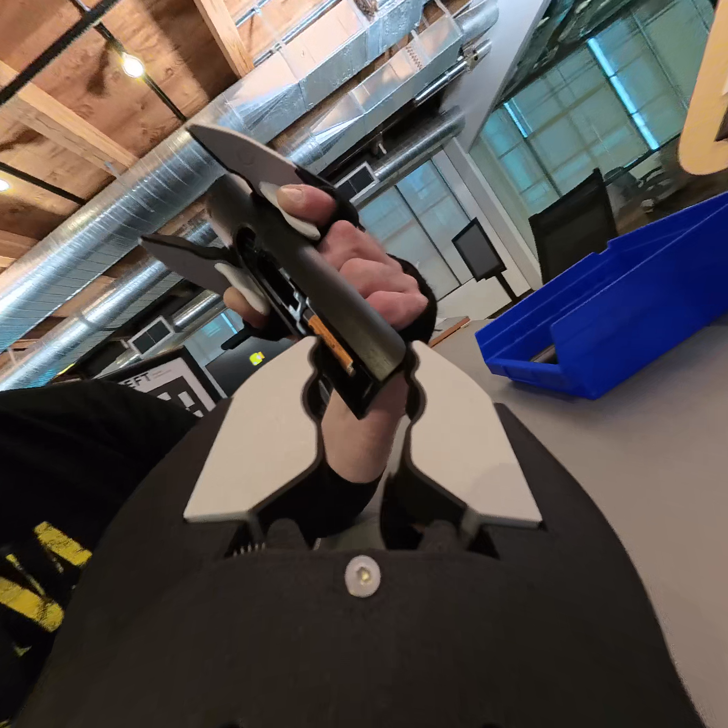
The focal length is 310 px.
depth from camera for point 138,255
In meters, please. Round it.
3.34 meters

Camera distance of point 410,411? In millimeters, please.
106 millimeters

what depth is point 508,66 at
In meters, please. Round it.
3.22 meters

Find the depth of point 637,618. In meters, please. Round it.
0.05 meters

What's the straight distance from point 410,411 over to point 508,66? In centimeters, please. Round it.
468 centimeters

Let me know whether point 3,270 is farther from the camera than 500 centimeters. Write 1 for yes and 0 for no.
0

